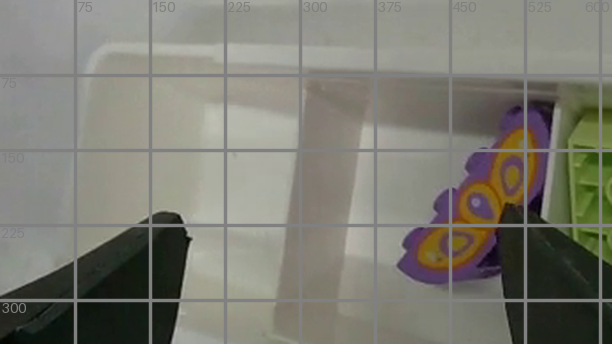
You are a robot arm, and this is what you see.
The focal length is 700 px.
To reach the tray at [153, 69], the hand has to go left.
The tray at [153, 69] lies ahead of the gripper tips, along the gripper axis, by 112 mm.
